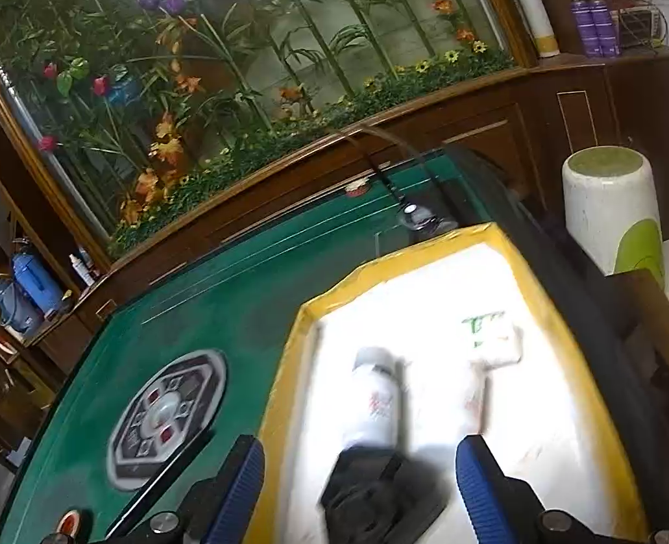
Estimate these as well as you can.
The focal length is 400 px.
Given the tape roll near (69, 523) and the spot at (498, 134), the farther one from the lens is the spot at (498, 134).
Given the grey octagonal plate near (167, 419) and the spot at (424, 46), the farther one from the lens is the spot at (424, 46).
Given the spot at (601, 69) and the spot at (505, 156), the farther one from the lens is the spot at (505, 156).
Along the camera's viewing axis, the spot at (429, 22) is 114 cm out.
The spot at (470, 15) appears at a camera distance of 109 cm.
